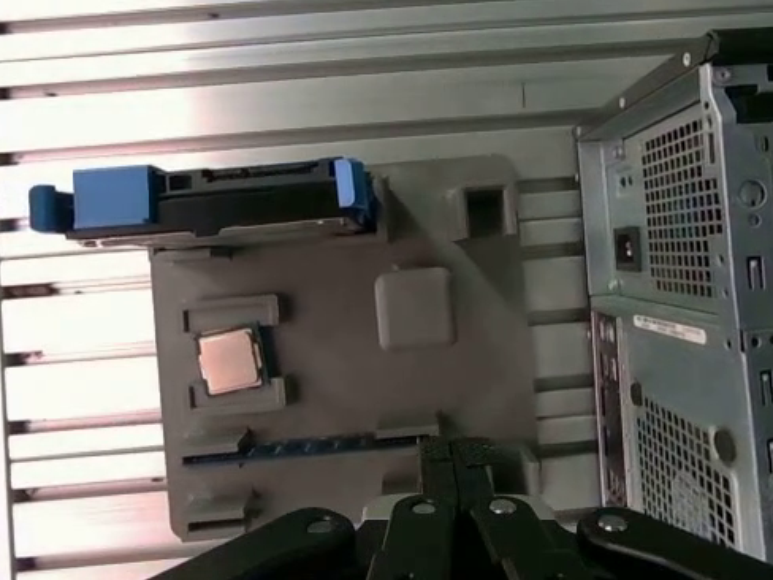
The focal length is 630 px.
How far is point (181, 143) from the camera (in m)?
0.379
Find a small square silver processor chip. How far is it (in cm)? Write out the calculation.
Pixel: (230, 358)
Edge pixels: (201, 366), (260, 355)
Size in pixels = √((260 - 201)² + (366 - 355)²) = 60 px
Physical size ≈ 3.4 cm
Depth = focal length · physical size / size in pixels = 630 · 3.4 / 60 = 35.7 cm
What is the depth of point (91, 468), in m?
0.369
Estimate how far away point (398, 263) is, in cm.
37.1
